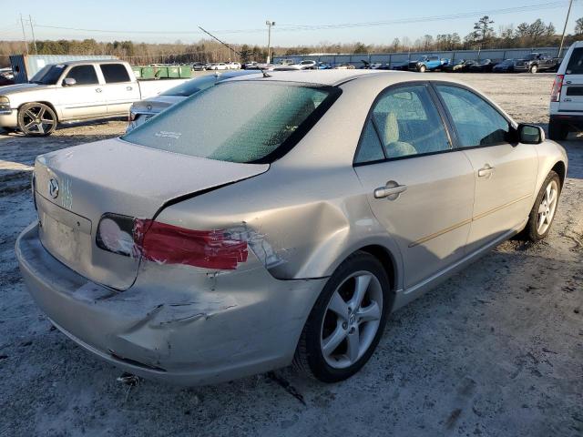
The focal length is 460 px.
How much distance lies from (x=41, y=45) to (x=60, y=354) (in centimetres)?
7758

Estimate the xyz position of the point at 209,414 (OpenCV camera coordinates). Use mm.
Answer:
(-400, 962, 2256)

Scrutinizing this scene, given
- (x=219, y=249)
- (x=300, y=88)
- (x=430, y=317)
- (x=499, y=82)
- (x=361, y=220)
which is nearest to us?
(x=219, y=249)

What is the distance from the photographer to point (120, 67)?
39.4 ft

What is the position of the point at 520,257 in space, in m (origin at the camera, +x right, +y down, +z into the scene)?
(2.09, 0.35, 4.20)

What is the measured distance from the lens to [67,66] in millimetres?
11258

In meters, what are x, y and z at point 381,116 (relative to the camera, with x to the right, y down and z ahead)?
(0.51, -0.59, 2.63)

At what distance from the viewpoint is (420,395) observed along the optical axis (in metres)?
2.42

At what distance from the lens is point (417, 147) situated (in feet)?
9.29

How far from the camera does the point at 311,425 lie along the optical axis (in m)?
2.20

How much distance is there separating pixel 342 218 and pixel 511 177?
2.03 meters

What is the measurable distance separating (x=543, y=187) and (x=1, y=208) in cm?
582

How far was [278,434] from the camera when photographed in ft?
7.02

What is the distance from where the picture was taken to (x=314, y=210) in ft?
6.80

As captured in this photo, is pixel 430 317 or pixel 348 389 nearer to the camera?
pixel 348 389

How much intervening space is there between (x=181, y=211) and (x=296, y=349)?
2.90ft

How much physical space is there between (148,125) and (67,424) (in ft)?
5.85

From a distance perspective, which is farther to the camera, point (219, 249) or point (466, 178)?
point (466, 178)

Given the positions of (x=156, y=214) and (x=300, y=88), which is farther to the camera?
(x=300, y=88)

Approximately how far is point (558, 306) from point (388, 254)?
1.69m

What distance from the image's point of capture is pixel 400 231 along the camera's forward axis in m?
2.54

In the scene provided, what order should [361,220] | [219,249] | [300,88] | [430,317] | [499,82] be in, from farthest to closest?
1. [499,82]
2. [430,317]
3. [300,88]
4. [361,220]
5. [219,249]

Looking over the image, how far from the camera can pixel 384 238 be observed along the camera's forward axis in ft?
7.96
